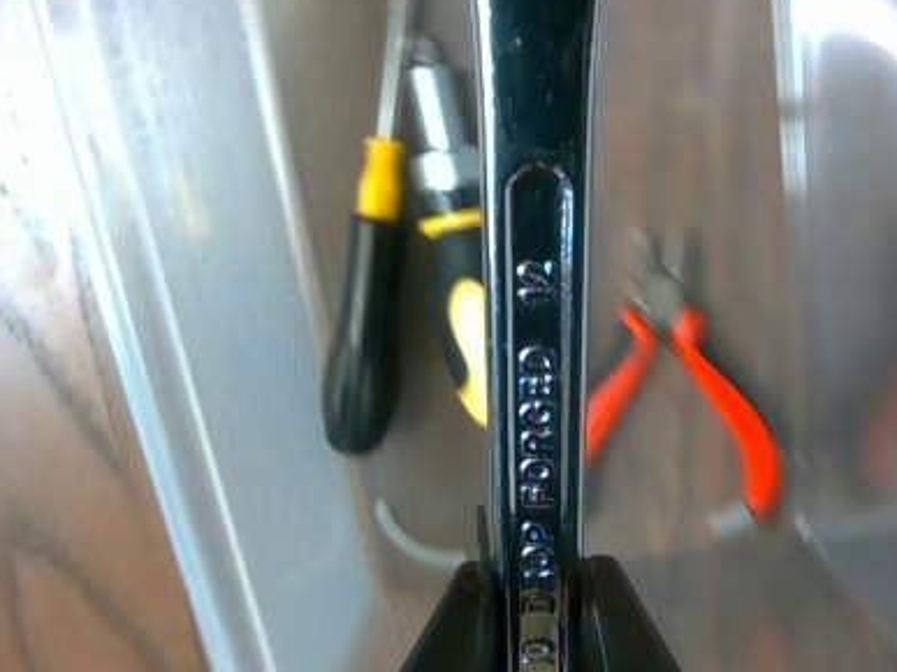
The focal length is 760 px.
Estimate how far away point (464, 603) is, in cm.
7.9
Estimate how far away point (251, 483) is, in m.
0.268
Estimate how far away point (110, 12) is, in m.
0.226
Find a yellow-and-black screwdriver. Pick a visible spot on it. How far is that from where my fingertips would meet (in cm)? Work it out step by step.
Where the fingertips would meet: pixel (526, 620), depth ≈ 9.5 cm
Yellow-and-black screwdriver: pixel (446, 165), depth ≈ 23.3 cm
Ahead = object depth − fingertip depth = 23.3 − 9.5 = 13.8 cm
Right of the fingertips ≈ -2.5 cm
Down from the fingertips ≈ -9.0 cm
Straight-line distance = √(ahead² + right² + down²) = √(13.8² + (-2.5)² + (-9.0)²) = 16.7 cm
